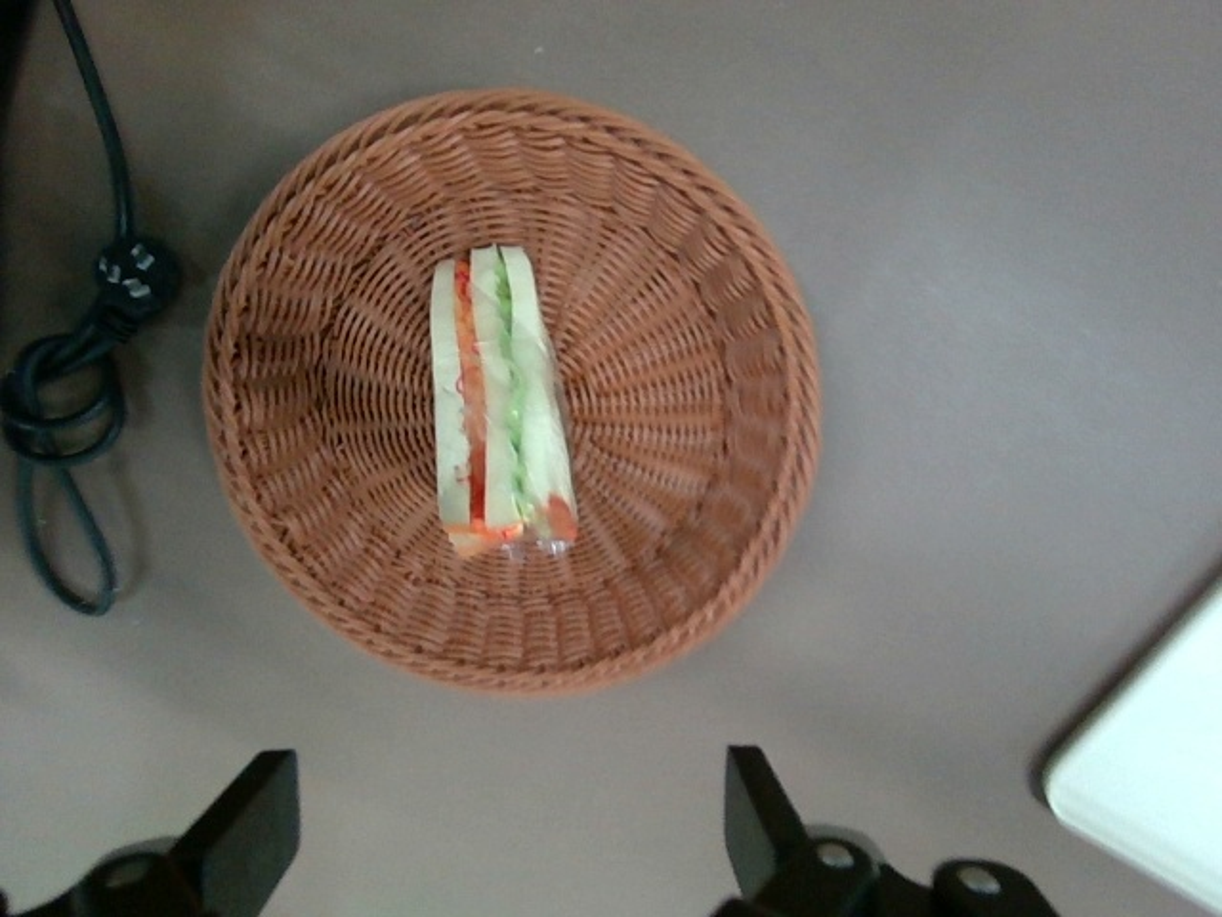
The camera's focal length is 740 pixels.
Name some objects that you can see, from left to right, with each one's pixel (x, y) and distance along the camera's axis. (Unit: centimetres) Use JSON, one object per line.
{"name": "black power cord", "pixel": [136, 276], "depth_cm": 35.2}
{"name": "wrapped sandwich", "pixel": [503, 463], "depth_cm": 29.4}
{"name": "brown wicker basket", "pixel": [684, 339], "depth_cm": 38.4}

